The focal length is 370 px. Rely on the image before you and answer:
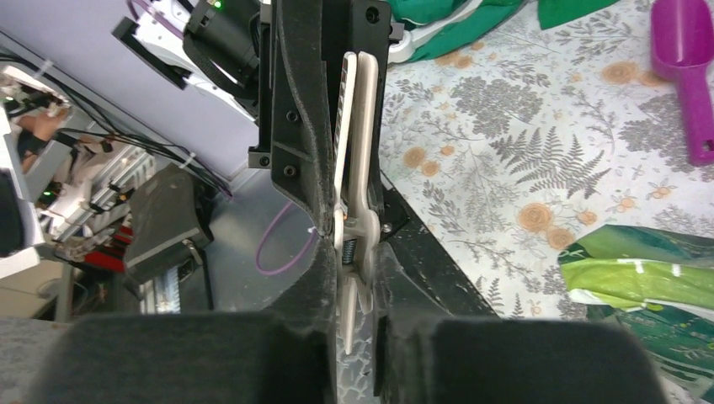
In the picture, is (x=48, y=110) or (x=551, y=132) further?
(x=48, y=110)

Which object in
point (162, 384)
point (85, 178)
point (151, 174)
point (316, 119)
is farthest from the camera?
point (85, 178)

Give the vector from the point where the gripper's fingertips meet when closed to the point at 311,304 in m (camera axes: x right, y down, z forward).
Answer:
(-0.010, 0.004, -0.066)

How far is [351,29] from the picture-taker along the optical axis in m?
0.182

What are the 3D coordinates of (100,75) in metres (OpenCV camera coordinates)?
(-0.431, -0.217, 0.597)

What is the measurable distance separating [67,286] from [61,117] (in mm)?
2313

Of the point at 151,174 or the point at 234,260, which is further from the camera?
the point at 151,174

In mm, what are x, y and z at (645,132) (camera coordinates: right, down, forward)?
(348, -90, 440)

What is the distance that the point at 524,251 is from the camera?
44.8cm

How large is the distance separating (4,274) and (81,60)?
34.6 cm

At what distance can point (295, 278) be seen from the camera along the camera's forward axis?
60.6 centimetres

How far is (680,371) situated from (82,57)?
82.9 centimetres

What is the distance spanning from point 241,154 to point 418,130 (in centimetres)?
41.1

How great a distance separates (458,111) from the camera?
1.960ft

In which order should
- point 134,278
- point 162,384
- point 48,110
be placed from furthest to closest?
point 134,278 > point 48,110 > point 162,384

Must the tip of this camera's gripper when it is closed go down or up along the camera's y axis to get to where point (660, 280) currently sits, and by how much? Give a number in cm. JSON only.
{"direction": "down", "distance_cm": 2.7}

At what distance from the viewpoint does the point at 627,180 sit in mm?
425

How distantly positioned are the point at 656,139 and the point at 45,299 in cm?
337.1

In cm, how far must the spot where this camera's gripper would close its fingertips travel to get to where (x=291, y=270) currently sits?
49.0

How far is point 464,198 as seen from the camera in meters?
0.522

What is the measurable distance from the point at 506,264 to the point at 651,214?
0.163 m

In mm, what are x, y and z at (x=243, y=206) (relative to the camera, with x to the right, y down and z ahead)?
(-245, 1, 764)

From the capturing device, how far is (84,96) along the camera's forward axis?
1.956ft

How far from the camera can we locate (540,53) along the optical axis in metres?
0.570

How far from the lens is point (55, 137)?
590mm

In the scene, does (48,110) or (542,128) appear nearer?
(542,128)

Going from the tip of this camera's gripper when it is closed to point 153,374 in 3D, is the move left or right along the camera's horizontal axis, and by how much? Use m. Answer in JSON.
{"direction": "left", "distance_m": 0.017}
